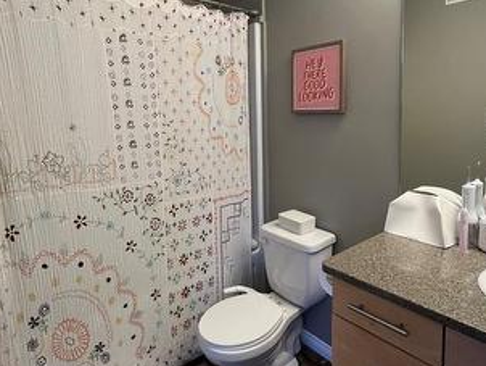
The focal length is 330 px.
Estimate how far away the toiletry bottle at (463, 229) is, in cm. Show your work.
Edges: (463, 206), (463, 252)
True size ≈ 16.4 cm
Apparent size = 252 - 206 = 46 px
Depth = focal length · true size / apparent size = 330 · 16.4 / 46 = 117.7 cm
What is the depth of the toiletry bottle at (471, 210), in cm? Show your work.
Edges: (468, 181), (472, 247)
True size ≈ 23.3 cm
Apparent size = √((472 - 468)² + (247 - 181)²) = 66 px
Depth = focal length · true size / apparent size = 330 · 23.3 / 66 = 116.5 cm
